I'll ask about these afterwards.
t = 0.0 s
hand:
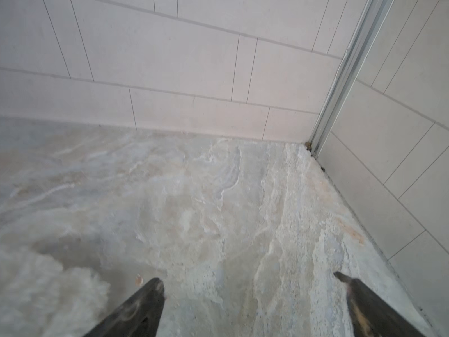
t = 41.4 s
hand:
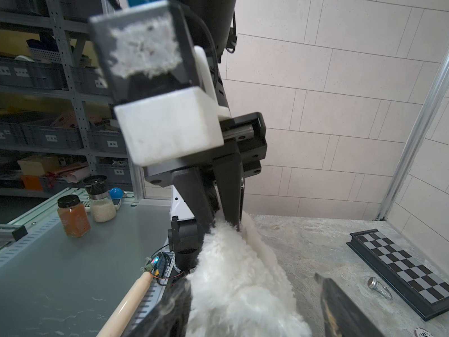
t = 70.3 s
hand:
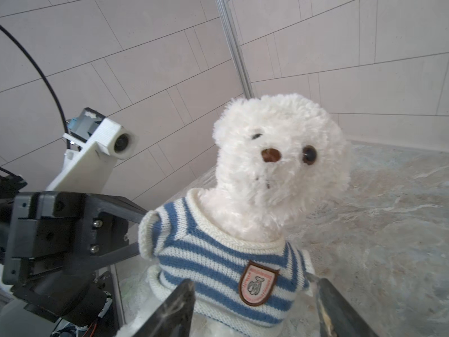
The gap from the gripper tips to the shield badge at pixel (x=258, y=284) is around 7 cm.
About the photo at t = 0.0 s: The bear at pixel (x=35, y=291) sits 23 cm from the gripper's fingertips.
